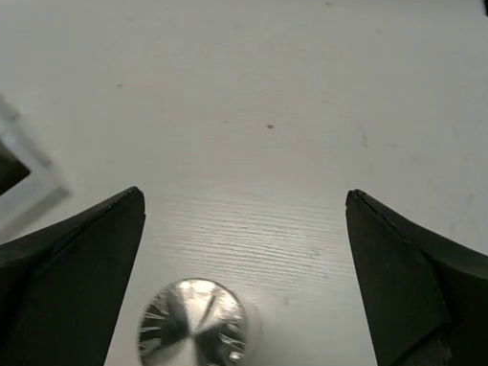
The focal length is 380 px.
Prompt: Give me the depth of the broad silver lid at pixel (193, 328).
A. 11.9 centimetres
B. 22.8 centimetres
Response: B.

Prompt: If the gripper were to line up with the broad silver lid at pixel (193, 328), would it shift left or right?
A. left
B. right
Response: A.

